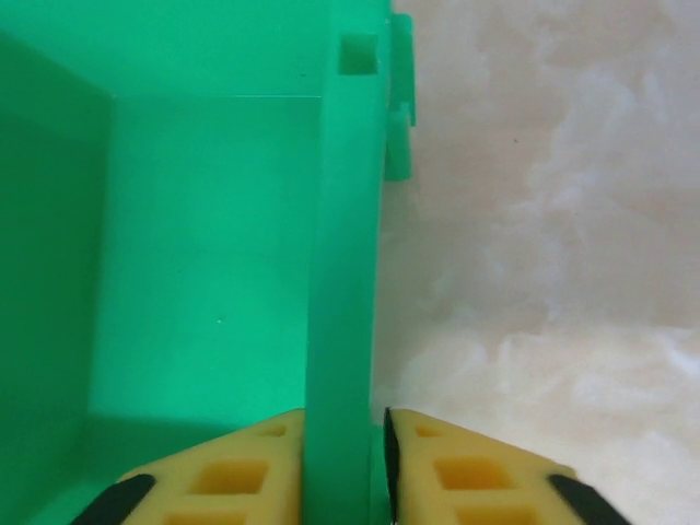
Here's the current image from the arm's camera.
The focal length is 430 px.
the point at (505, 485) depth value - 6.4cm
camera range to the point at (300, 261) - 14.7cm
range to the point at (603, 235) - 13.3cm
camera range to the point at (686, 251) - 12.9cm
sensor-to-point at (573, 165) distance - 13.5cm
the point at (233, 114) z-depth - 15.0cm
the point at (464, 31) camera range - 14.1cm
